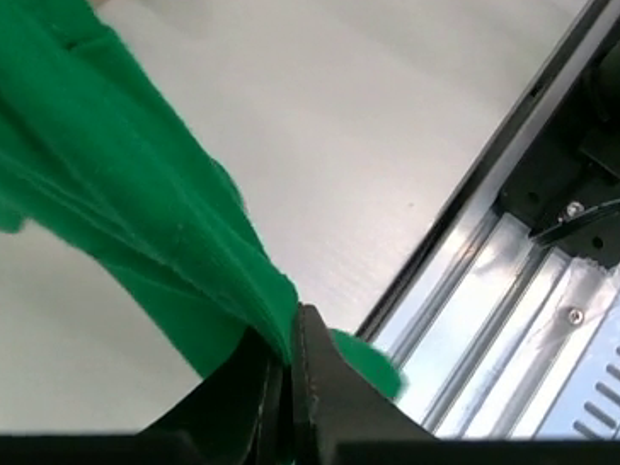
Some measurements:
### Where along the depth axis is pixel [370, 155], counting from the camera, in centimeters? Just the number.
36.2

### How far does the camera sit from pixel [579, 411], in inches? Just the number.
12.8

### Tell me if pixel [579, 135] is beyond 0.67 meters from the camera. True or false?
false

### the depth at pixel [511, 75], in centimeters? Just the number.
38.7

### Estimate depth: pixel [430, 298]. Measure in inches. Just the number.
13.3

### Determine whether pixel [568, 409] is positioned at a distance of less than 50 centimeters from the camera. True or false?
true

